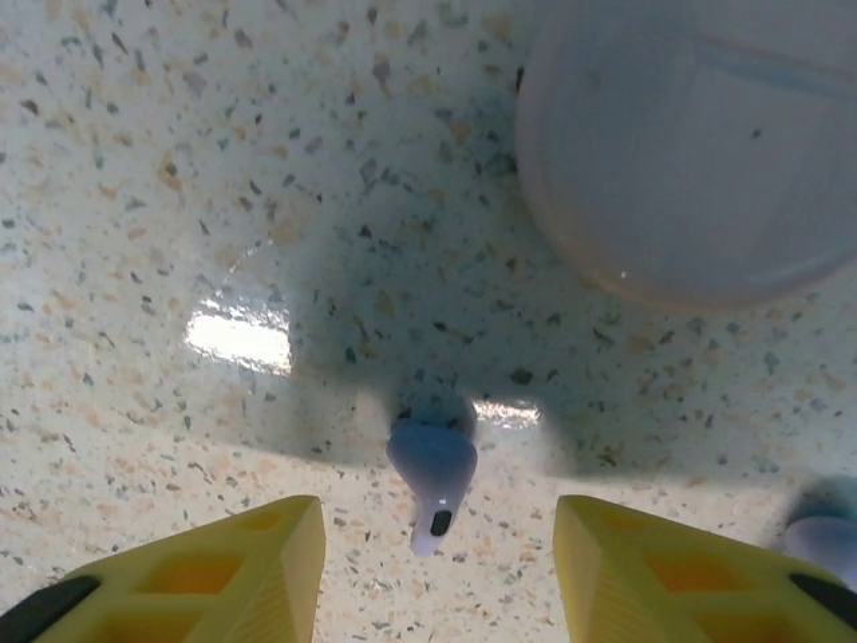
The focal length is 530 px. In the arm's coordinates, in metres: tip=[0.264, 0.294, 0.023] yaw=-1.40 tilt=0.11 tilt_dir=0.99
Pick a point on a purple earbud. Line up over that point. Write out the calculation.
Purple earbud: pixel (431, 466)
Spot straight below the gripper: (438, 521)
Gap right in the image ~ -0.001 m
Gap up in the image ~ 0.009 m
Image right, in the arm's axes = (cos(yaw), sin(yaw)) = (cos(-1.40), sin(-1.40)) = (0.170, -0.985)
Image up, in the arm's axes = (-sin(yaw), cos(yaw)) = (0.985, 0.170)
Move = gap right * image right + gap up * image up = -0.001 * (0.170, -0.985) + 0.009 * (0.985, 0.170) = (0.009, 0.003) m
Goal = tip + move = (0.264, 0.294) + (0.009, 0.003) = (0.273, 0.297) m
Length of the move = sqrt(0.009**2 + 0.003**2) = 0.009 m
Lined up already (within 0.02 m)? 0.009 < 0.02, so yes
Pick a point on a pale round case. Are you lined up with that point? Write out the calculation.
Pale round case: pixel (696, 148)
Spot straight below the gripper: (438, 521)
Gap right in the image ~ 0.030 m
Gap up in the image ~ 0.063 m
Image right, in the arm's axes = (cos(yaw), sin(yaw)) = (cos(-1.40), sin(-1.40)) = (0.170, -0.985)
Image up, in the arm's axes = (-sin(yaw), cos(yaw)) = (0.985, 0.170)
Move = gap right * image right + gap up * image up = 0.030 * (0.170, -0.985) + 0.063 * (0.985, 0.170) = (0.067, -0.019) m
Goal = tip + move = (0.264, 0.294) + (0.067, -0.019) = (0.331, 0.275) m
Length of the move = sqrt(0.067**2 + (-0.019)**2) = 0.070 m
Lined up (within 0.02 m)? 0.070 >= 0.02, so no
